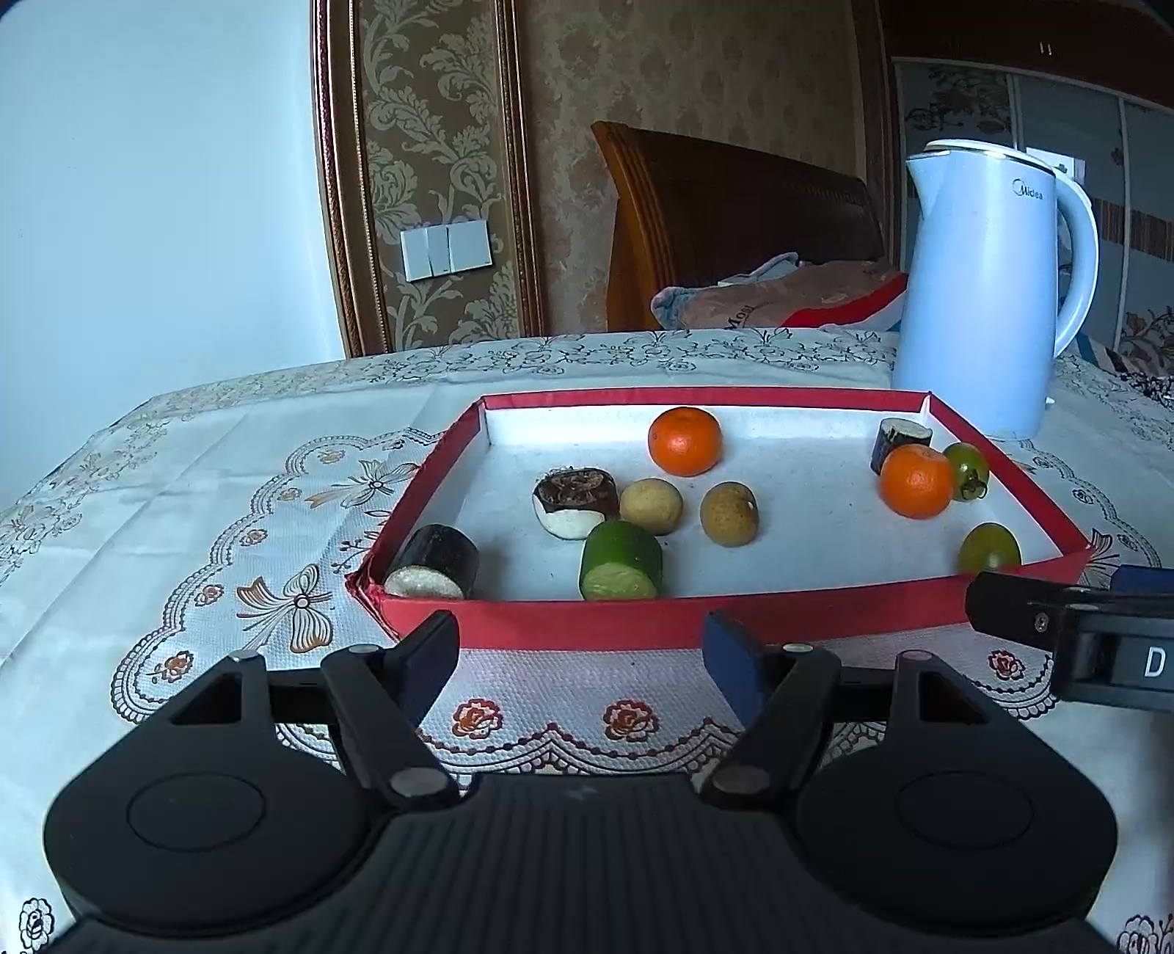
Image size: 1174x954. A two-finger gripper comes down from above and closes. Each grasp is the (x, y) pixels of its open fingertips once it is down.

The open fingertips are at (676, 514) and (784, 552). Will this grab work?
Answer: No

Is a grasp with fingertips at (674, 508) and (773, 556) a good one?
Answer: No

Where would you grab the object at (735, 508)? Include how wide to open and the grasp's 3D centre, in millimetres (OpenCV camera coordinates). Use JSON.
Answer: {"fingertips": [[688, 547], [762, 517]], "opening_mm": 47, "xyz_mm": [70, 21, 257]}

